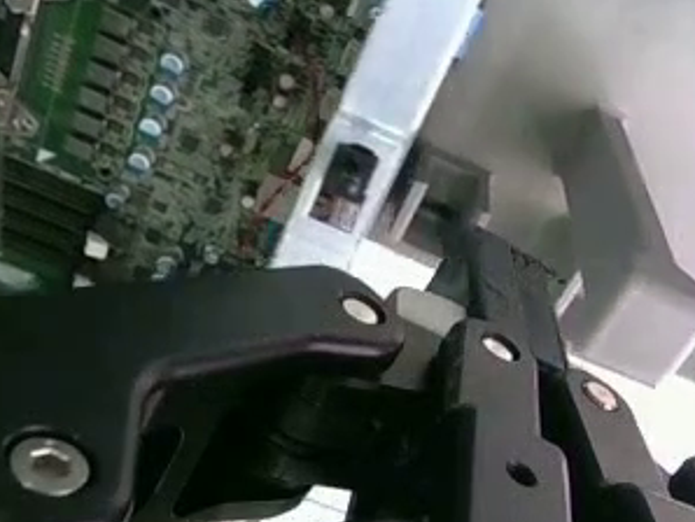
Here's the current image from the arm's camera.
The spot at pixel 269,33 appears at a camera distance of 34.1 centimetres.
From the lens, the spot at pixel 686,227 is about 36.6 centimetres away.
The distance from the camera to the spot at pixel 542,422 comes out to 12.0 centimetres.
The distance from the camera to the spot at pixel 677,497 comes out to 11.5 centimetres.
